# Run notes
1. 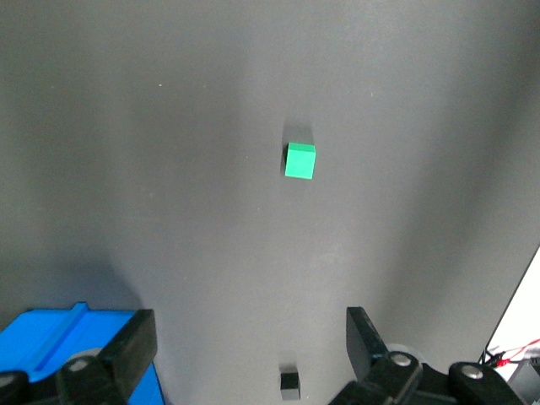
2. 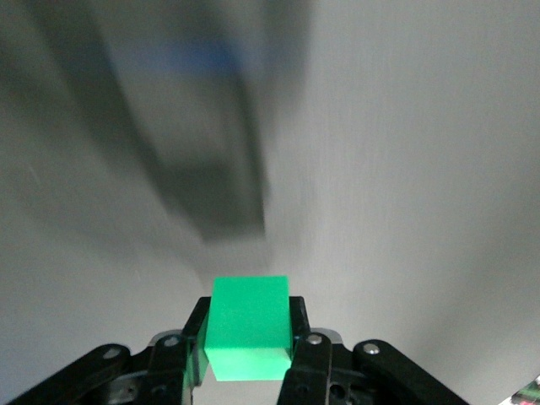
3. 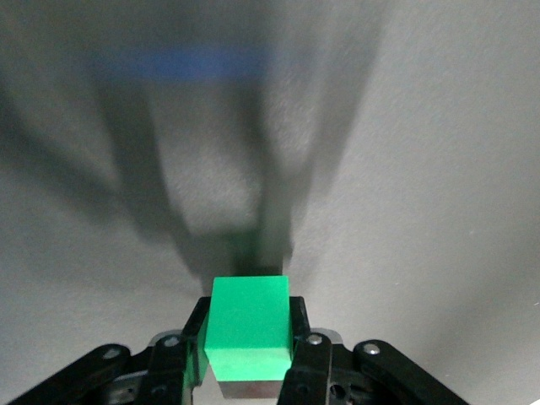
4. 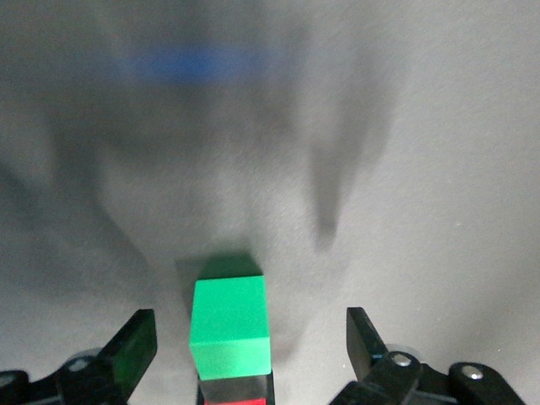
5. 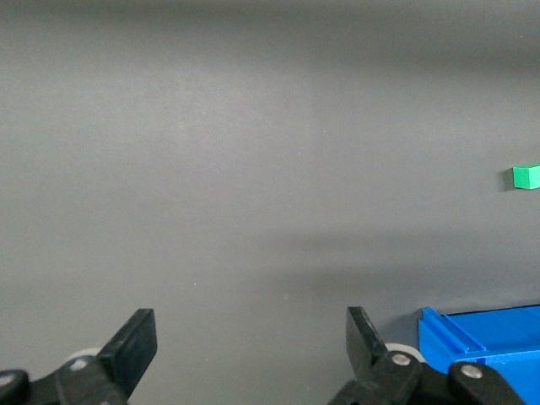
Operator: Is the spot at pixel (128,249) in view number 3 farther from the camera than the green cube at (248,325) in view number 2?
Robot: Yes
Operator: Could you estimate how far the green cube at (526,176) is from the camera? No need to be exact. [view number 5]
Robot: 540 mm
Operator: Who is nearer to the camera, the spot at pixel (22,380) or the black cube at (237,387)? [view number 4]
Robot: The spot at pixel (22,380)
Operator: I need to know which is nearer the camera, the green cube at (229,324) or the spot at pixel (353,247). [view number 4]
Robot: The green cube at (229,324)
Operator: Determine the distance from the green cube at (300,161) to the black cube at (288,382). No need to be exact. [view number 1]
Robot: 462 mm
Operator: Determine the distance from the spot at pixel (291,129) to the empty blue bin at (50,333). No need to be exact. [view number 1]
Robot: 515 mm
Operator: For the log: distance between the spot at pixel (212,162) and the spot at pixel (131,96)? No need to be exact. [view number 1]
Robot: 134 mm
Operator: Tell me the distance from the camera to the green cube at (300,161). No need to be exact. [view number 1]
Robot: 422 mm
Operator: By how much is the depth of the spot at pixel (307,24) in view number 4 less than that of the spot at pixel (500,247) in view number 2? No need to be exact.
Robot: 115 mm
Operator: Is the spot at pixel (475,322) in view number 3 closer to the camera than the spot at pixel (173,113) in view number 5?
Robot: Yes
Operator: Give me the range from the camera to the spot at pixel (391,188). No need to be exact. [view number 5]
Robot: 556 mm
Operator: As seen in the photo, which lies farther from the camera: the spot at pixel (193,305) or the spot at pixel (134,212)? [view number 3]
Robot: The spot at pixel (193,305)
